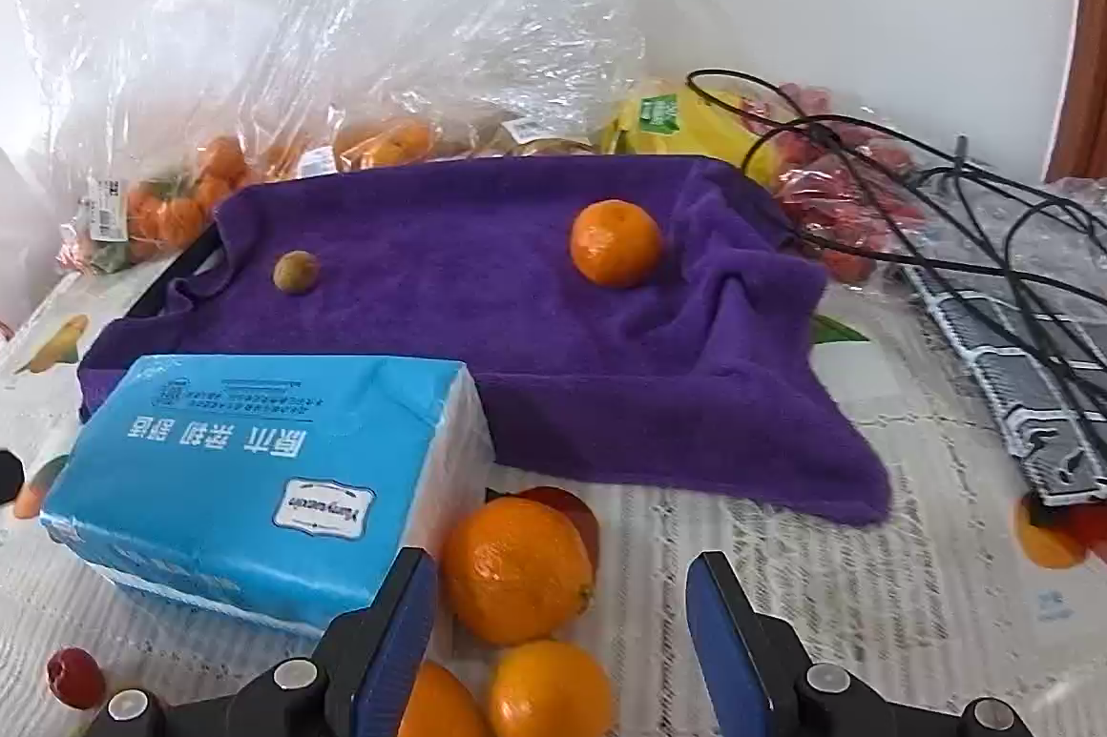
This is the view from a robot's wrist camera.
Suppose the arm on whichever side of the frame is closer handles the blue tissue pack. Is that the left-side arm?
Yes.

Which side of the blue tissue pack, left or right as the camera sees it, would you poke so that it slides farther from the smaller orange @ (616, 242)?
Right.

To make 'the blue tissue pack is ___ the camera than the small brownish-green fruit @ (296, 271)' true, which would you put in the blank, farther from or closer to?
Closer to.

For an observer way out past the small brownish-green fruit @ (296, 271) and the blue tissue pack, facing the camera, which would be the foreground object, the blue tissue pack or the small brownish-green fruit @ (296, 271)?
The small brownish-green fruit.

